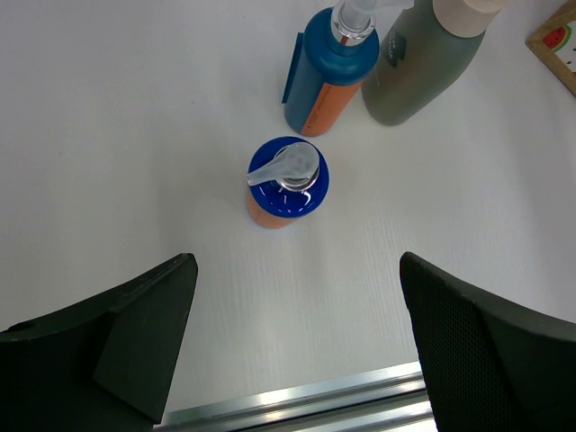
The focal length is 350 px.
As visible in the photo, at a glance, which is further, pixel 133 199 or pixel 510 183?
pixel 510 183

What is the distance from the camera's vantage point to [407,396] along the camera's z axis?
36.1 cm

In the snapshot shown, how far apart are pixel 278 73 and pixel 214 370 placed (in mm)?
310

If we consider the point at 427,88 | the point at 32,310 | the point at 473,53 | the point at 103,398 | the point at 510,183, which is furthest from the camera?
the point at 510,183

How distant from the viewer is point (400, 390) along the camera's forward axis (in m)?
0.360

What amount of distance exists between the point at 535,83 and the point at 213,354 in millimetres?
477

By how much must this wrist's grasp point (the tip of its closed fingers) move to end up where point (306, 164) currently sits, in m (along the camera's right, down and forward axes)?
(0.007, -0.048, 0.042)

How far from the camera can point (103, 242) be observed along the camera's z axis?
1.099ft

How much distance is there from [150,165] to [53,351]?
30.7 centimetres

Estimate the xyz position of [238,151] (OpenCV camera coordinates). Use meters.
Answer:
(-0.055, -0.067, 0.361)

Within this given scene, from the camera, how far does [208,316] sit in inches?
13.45

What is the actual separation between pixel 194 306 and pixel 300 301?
0.340 ft

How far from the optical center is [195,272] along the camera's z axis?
15.1 cm

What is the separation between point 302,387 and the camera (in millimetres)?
347

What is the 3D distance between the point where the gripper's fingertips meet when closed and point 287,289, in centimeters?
21.2

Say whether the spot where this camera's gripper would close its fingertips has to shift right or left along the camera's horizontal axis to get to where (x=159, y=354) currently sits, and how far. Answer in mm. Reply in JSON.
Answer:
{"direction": "left", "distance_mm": 44}

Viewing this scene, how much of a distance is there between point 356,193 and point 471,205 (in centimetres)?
13.3

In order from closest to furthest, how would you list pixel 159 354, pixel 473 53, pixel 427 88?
pixel 159 354 → pixel 473 53 → pixel 427 88

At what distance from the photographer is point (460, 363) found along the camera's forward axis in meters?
0.091

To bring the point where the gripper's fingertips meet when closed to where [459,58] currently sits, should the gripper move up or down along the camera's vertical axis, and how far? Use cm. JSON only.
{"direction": "up", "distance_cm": 14.0}

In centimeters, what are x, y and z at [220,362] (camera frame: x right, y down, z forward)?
(-6.9, 14.1, 33.9)

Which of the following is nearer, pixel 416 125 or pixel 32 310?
pixel 32 310

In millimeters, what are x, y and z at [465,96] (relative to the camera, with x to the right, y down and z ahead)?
(200, -138, 402)

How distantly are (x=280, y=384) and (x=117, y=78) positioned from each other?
346 millimetres

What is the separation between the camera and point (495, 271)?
0.386 metres

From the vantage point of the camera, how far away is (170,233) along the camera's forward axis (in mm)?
344

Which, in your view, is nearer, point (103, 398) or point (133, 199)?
point (103, 398)
